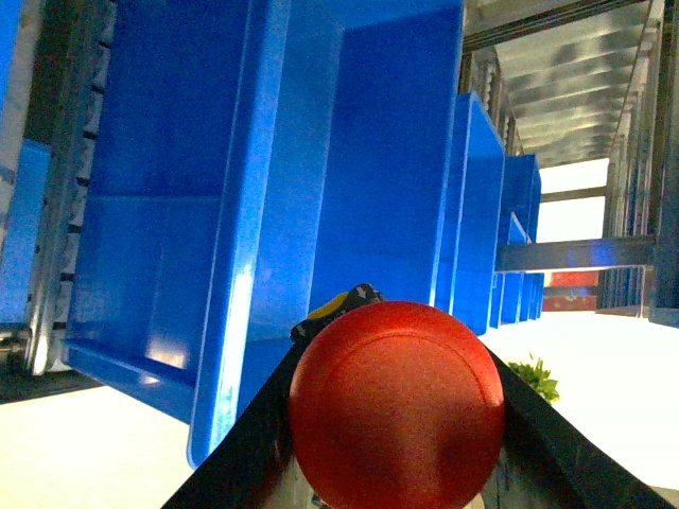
Distance from camera: which is greater, the spot at pixel (447, 62) or the red button at (395, 407)?

the spot at pixel (447, 62)

Distance from camera: which is greater, the spot at pixel (429, 483) or the spot at pixel (312, 72)?

the spot at pixel (312, 72)

Distance from camera: which is greater, the spot at pixel (97, 365) or the spot at pixel (497, 39)?

the spot at pixel (497, 39)

Distance from camera: which is greater, the spot at pixel (325, 139) or the spot at pixel (36, 383)?

the spot at pixel (325, 139)

